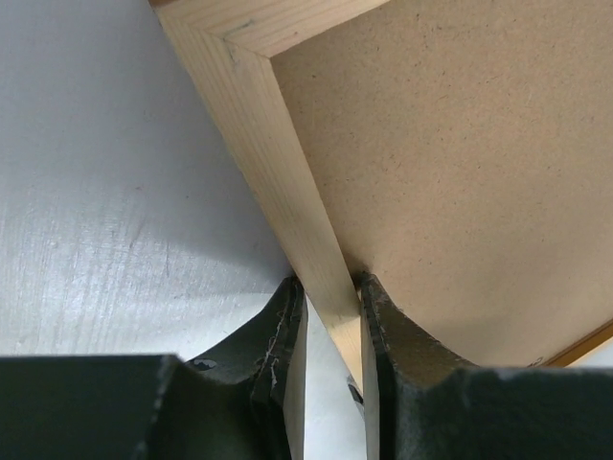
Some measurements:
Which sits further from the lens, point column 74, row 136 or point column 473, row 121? Probably point column 473, row 121.
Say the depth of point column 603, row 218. 19.9 cm or so.
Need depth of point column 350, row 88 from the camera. Approximately 10.7 cm.
